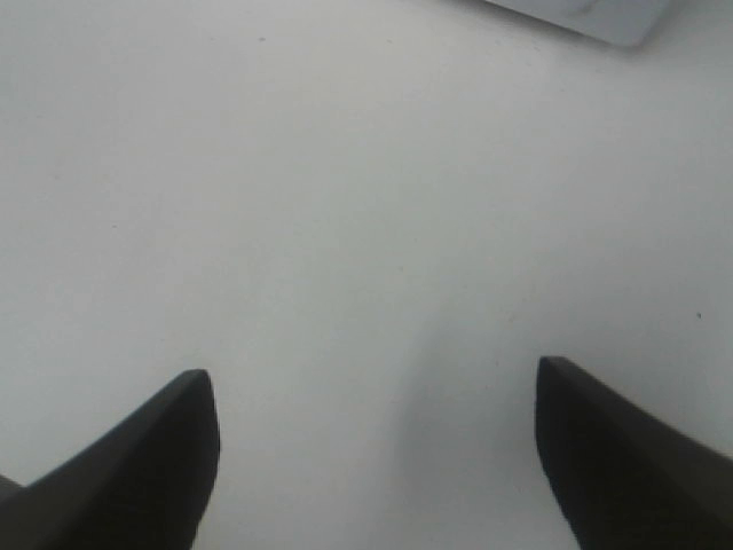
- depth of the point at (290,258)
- About 27.8 cm.
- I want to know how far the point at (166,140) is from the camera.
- About 30.4 cm.
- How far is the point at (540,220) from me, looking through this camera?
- About 28.2 cm.
